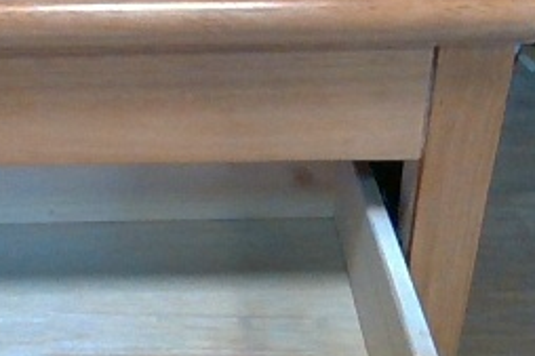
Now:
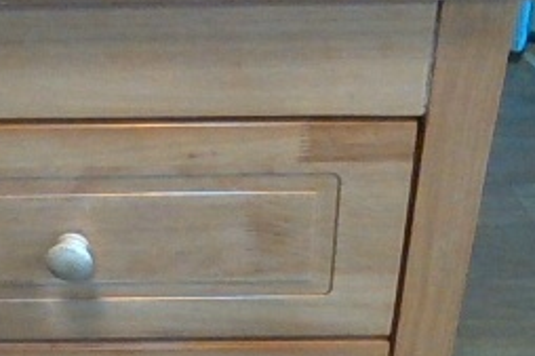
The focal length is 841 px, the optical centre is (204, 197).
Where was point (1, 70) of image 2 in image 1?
out of view
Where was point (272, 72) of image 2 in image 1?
[265, 118]
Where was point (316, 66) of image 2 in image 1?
[310, 112]
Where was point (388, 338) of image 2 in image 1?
out of view
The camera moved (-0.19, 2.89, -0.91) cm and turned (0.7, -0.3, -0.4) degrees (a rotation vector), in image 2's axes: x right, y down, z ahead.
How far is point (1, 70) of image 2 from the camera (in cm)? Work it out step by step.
Match in image 1: out of view, so can't triangulate
Depth by eye ≈ 41.4 cm
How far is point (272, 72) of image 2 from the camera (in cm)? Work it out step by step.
Match in image 1: (265, 118)
Lens distortion: small
With the camera's turn undone = (265, 118) rotated by (-0.7, 0.3, 0.4) degrees = (270, 129)
Parallax in y = 129 − 72 = 57 px
Pixels from centre = 129 − 197 = -68 px
Depth = (focal length × move down − pixels from centre × move ahead) / parallax = (841 × 2.89 − (-68) × (-0.91)) / 57 = (2430.49 − 61.88) / 57 = 2368.61 / 57 = 41.6 cm
